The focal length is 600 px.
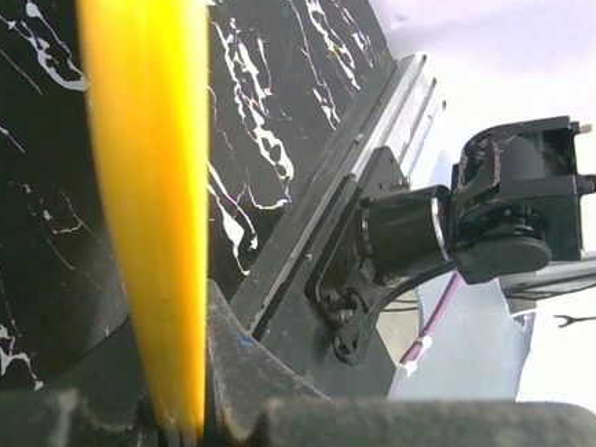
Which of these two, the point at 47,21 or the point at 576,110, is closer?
the point at 47,21

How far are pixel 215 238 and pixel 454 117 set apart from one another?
0.47 m

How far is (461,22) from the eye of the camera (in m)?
0.65

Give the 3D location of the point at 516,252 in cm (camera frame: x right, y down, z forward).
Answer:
(12.8, 1.7, 38.3)

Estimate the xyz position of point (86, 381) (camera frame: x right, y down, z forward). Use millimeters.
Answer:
(-29, 22, 78)

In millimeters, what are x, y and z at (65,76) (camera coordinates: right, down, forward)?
(-105, -67, 255)

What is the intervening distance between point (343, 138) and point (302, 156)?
71 millimetres

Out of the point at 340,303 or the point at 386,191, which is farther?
the point at 386,191

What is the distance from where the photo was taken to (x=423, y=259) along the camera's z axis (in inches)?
16.88

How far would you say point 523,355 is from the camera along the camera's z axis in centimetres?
77.2

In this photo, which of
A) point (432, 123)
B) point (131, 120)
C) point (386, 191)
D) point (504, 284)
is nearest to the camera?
point (131, 120)

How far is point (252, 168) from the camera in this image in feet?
1.20

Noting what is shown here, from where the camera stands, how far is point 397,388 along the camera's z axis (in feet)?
1.53

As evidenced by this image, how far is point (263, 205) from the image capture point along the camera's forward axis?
369 mm

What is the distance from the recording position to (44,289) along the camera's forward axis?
0.736ft

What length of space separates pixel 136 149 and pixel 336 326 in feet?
1.19

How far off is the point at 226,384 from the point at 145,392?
0.039 ft

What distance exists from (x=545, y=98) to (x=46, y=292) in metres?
0.60

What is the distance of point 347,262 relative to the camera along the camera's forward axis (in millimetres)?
427

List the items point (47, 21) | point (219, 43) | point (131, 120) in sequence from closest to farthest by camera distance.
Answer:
point (131, 120) → point (47, 21) → point (219, 43)

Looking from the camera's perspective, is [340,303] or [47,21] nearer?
[47,21]

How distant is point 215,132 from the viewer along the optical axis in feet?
1.12

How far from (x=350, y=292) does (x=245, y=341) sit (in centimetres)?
32.5
